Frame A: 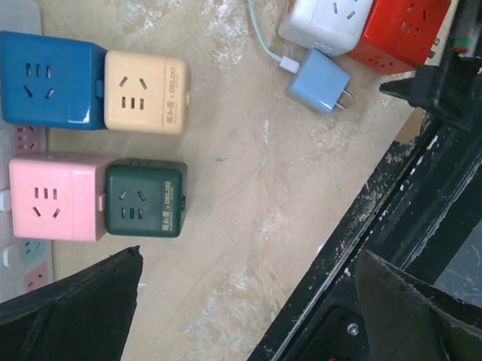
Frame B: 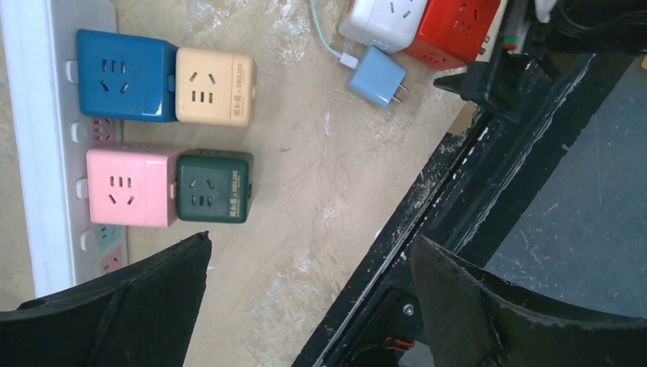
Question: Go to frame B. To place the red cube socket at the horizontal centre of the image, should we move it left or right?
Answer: Left

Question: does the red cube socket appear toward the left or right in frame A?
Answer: Right

